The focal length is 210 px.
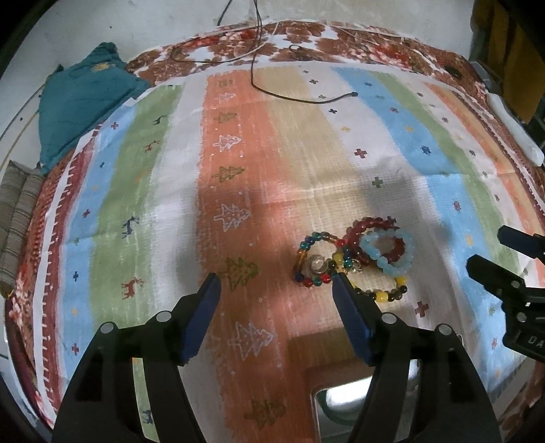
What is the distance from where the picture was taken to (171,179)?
26.2 centimetres

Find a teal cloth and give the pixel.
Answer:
[85,102]

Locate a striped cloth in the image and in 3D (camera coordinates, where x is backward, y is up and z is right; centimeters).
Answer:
[238, 191], at (-25.2, 4.1, -4.6)

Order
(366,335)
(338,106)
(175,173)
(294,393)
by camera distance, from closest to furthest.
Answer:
(366,335) → (294,393) → (175,173) → (338,106)

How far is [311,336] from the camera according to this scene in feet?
0.587

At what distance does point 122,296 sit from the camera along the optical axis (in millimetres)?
194

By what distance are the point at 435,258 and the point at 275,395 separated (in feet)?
0.789

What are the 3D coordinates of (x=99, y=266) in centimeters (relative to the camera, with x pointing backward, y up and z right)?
(-20.9, -5.8, -24.3)

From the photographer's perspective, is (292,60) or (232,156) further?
(292,60)

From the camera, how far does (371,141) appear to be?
29.1cm

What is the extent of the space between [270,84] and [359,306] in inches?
17.30

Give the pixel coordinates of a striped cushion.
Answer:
(17,218)

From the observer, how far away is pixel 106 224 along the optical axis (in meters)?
0.236

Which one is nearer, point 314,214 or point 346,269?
point 346,269

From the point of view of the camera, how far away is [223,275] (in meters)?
0.206

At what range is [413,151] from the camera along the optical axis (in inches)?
11.11

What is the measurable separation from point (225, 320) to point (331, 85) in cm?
47.0

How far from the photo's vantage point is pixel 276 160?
0.901ft

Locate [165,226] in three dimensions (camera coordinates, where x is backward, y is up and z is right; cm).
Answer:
(-23.0, -0.2, -13.6)

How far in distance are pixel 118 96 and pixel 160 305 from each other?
57.6 cm
